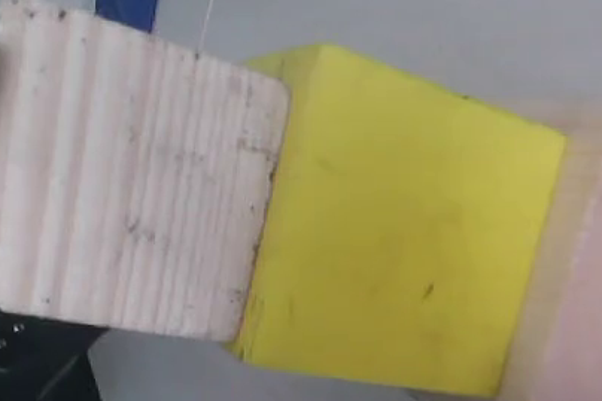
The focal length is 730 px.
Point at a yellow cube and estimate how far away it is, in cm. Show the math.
Pixel: (412, 194)
Edges: (370, 380), (411, 76)
Apparent size = √((411 − 370)² + (380 − 76)²) = 307 px
True size ≈ 5.8 cm
Depth = focal length × true size ÷ apparent size = 730 × 5.8 ÷ 307 = 13.8 cm
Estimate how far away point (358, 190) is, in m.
0.133
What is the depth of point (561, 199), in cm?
15.1
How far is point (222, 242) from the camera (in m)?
0.131
